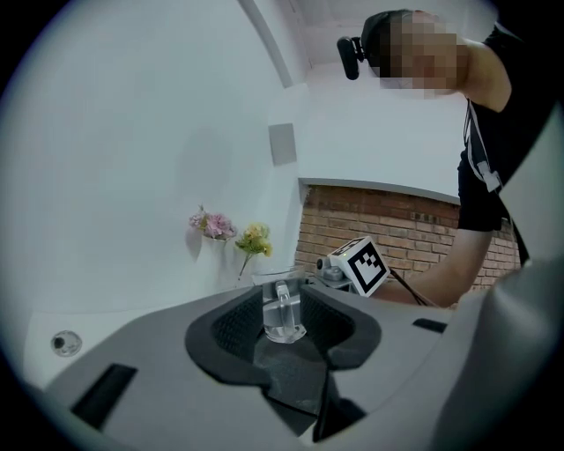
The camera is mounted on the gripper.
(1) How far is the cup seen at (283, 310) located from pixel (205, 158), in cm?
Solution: 45.9 cm
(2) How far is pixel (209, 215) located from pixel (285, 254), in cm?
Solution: 47.0 cm
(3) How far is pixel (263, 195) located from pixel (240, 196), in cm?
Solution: 16.7 cm
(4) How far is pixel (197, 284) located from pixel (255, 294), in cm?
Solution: 36.5 cm
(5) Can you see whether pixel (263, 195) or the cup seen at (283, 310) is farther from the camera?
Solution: pixel (263, 195)
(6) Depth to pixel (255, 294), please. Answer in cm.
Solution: 8.7 cm
